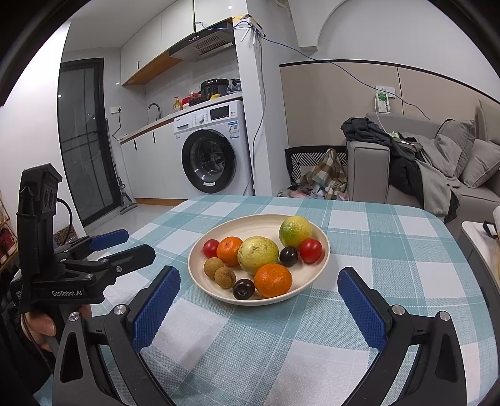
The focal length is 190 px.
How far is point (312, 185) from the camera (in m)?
1.512
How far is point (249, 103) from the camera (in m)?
1.058
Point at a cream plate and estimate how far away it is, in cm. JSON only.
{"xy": [259, 224], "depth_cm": 34.6}
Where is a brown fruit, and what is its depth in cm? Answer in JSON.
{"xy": [212, 264], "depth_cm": 23.5}
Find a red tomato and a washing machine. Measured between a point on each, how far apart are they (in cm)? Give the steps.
Red tomato: at (309, 250), depth ≈ 23.9 cm
Washing machine: at (212, 154), depth ≈ 150.5 cm
Offset in the image plane ≈ 71.9 cm
Depth offset = 150.5 − 23.9 = 126.6 cm
Straight-line distance = √(offset in the image plane² + depth offset²) = √(71.9² + 126.6²) = 145.6 cm
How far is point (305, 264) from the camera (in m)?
0.249
